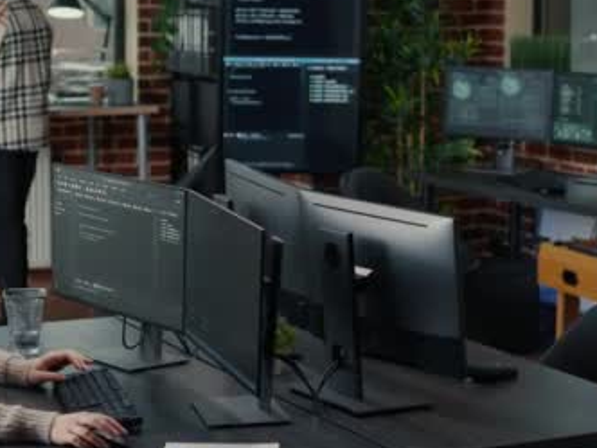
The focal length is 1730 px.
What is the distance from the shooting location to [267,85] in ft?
25.1

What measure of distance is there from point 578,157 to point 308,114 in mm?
1201

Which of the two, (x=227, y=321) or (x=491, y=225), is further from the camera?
(x=491, y=225)

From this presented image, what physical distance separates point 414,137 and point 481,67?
53 centimetres

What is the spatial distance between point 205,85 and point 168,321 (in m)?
4.29

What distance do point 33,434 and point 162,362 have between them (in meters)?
0.74

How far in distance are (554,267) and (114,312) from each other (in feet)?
8.07

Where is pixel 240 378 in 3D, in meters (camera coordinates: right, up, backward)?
(-0.11, -0.29, -3.26)

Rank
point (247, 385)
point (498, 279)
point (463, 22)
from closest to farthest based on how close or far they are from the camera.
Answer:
point (247, 385) < point (498, 279) < point (463, 22)

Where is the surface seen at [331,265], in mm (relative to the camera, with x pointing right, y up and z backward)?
(67, -84, -3502)

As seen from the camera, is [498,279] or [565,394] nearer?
[565,394]

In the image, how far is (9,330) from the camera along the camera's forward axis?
394cm

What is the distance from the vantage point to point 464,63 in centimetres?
792

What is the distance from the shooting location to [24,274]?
735 centimetres

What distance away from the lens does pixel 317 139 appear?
7699mm

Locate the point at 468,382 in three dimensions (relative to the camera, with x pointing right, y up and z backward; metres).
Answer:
(0.35, -0.33, -3.62)

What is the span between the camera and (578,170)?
7.61 m

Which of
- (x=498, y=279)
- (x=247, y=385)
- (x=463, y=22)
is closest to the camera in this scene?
(x=247, y=385)

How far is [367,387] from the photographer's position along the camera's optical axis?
353 centimetres

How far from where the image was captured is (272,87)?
765 cm

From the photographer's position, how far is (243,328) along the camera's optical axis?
3.23 metres

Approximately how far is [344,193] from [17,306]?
259 cm

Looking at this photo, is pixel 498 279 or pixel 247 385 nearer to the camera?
pixel 247 385
